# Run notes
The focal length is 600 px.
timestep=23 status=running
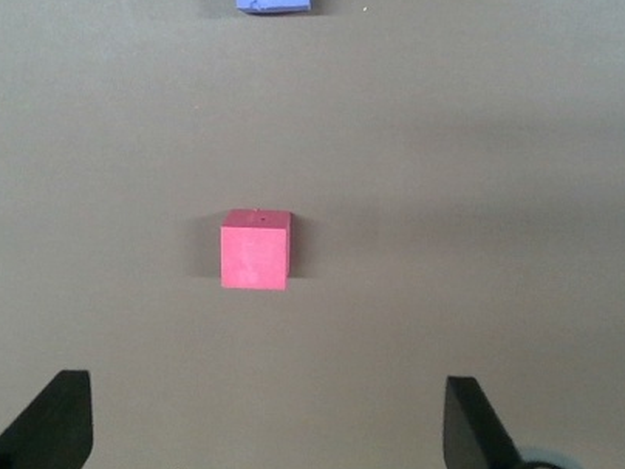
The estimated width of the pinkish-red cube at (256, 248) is 64 mm.
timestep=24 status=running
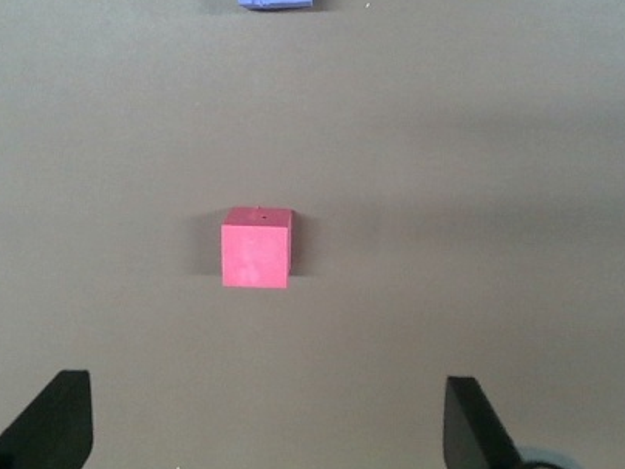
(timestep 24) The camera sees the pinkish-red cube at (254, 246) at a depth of 544 mm.
